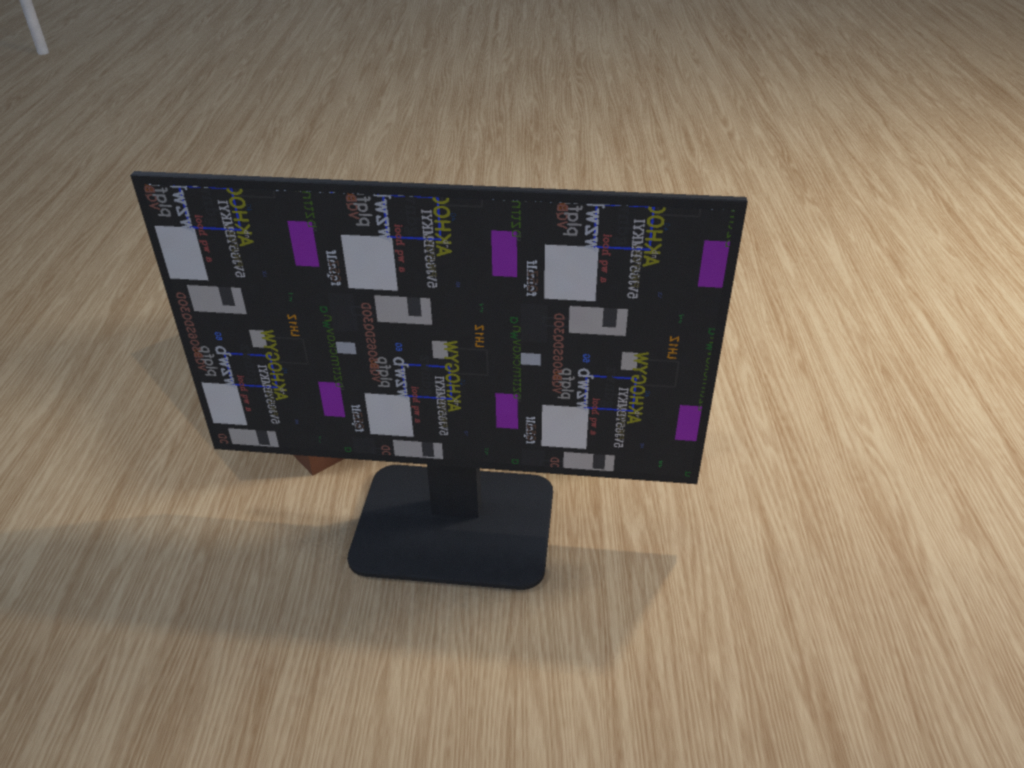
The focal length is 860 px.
Measured from the camera, the monitor located at x=450, y=345 is 33 inches away.
How much farther the point at x=730, y=345 is than the point at x=285, y=332 from the camera: 17 inches.
In the depth comparison of the point at x=594, y=485 and the point at x=547, y=341, the closer one is the point at x=547, y=341.
The camera sees the point at x=435, y=565 at a depth of 37 inches.
The point at x=708, y=577 sits 37 inches from the camera.
Going straight from the point at x=730, y=345 to the monitor located at x=450, y=345 covers 23 inches.
